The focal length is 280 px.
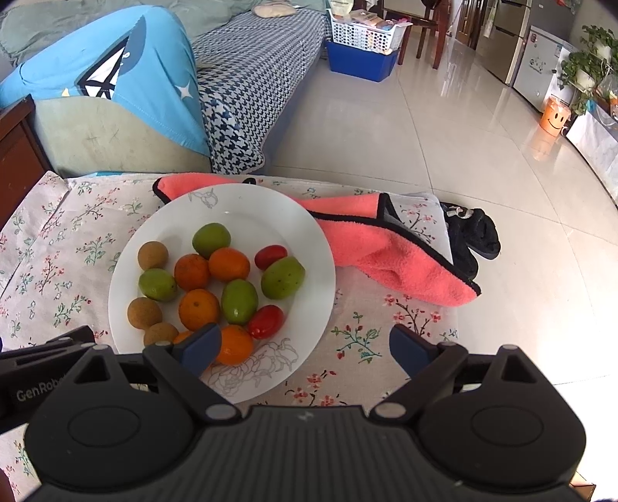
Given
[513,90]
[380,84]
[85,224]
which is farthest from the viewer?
[513,90]

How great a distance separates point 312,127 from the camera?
101.0 centimetres

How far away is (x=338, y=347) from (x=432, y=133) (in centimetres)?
114.0

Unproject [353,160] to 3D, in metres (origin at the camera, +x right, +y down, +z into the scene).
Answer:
(0.159, -0.325, 0.891)

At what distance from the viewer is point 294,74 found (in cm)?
84.2

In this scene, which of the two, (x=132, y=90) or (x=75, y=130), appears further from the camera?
(x=75, y=130)

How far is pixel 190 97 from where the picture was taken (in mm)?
294

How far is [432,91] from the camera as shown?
136.9 centimetres

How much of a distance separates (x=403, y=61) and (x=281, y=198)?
219.0 centimetres

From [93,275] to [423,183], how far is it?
887 mm

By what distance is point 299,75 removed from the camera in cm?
91.1

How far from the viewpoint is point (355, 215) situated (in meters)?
0.232

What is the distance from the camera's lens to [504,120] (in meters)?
1.276

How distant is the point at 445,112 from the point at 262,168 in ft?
3.752

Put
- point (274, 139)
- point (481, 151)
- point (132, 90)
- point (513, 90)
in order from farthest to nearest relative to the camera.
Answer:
point (513, 90) > point (481, 151) > point (274, 139) > point (132, 90)

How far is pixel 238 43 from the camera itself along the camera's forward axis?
656mm

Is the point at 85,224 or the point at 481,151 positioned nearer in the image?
the point at 85,224

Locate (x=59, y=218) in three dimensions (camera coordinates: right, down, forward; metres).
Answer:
(-0.366, -0.062, 0.310)

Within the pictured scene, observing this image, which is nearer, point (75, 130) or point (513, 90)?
point (75, 130)

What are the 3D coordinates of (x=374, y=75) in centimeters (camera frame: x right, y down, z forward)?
(38.8, -103.2, 133.1)

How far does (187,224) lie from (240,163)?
28.0cm

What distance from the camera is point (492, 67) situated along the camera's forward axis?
6.572ft

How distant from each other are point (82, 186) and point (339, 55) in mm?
1531
